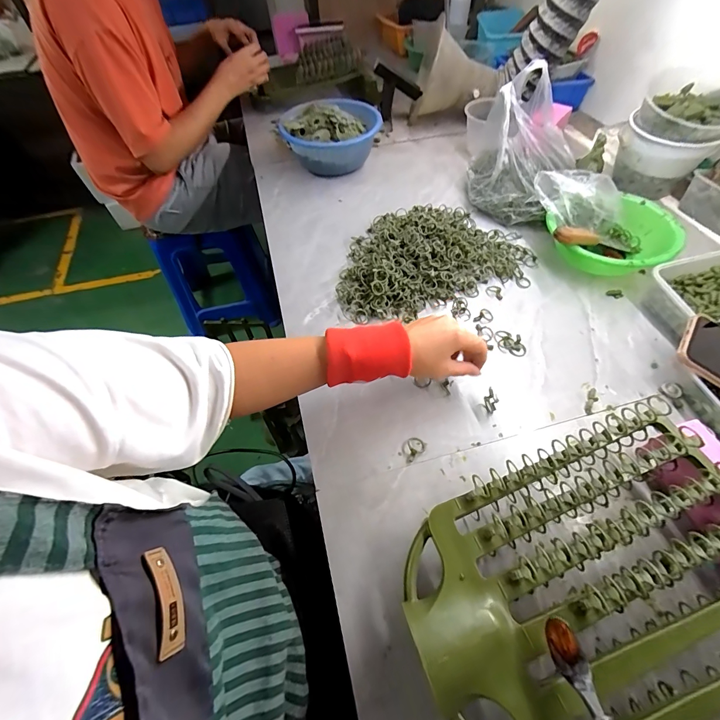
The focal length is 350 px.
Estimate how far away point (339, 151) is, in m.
0.768
